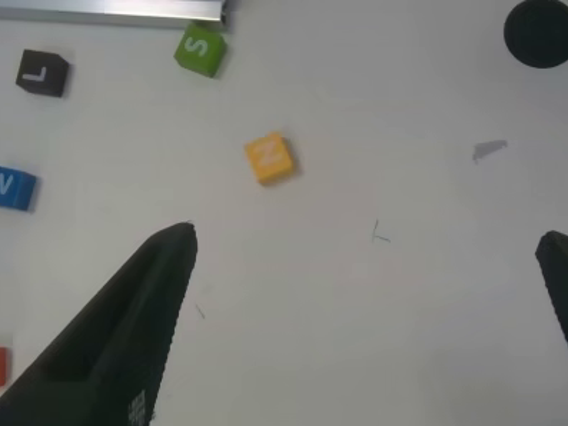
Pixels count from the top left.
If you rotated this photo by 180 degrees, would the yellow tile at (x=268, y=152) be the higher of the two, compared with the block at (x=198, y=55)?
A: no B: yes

B

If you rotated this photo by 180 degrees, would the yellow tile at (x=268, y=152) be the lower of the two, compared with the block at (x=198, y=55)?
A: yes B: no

B

